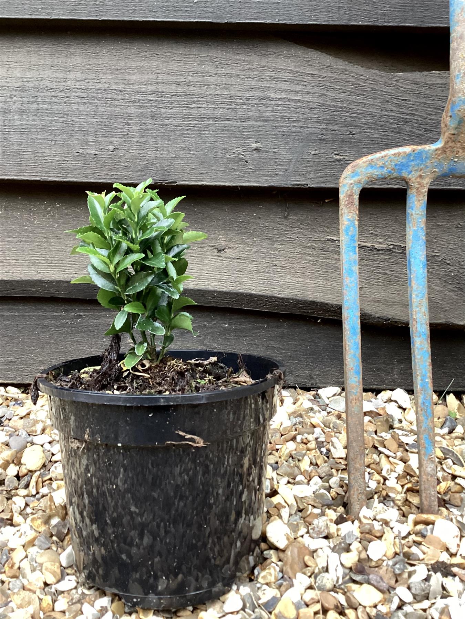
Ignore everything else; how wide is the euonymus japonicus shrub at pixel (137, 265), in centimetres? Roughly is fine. 10
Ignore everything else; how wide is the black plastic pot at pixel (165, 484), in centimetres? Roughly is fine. 17
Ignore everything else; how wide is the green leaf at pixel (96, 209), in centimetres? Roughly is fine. 1
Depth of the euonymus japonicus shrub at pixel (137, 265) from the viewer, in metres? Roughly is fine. 0.48
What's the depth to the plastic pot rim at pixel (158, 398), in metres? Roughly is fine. 0.43
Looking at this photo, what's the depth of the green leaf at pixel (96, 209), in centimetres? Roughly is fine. 48
